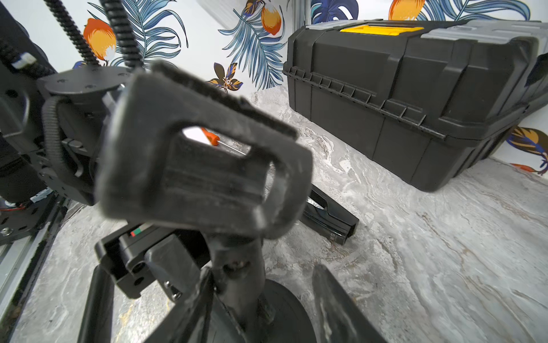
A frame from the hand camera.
Input: From fingertips to the black toolbox near (423,92), what's the distance?
Output: It measures 0.288 m.
Input: lateral delta fingertips to the yellow latch
Output: I'd say 0.188 m to the right.
Input: Determine if the end effector, advanced 0.2 m along its pointing direction, would still be short of the yellow latch.
Output: yes
Input: How far should the fingers shift up or down, in the wrist frame, to be in line with the yellow latch?
Output: Around 0.131 m up, I think.
